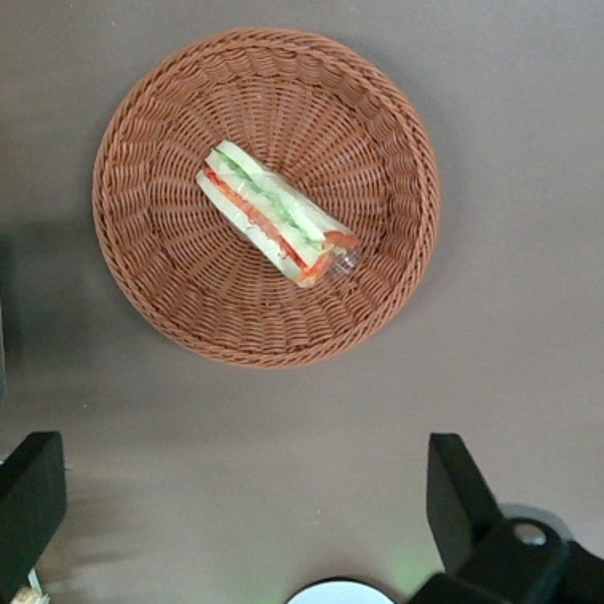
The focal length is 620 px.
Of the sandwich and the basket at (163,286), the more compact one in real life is the sandwich.
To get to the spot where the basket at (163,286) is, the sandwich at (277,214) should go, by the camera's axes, 4.2 inches to the left, 2.4 inches down and 3.5 inches forward.
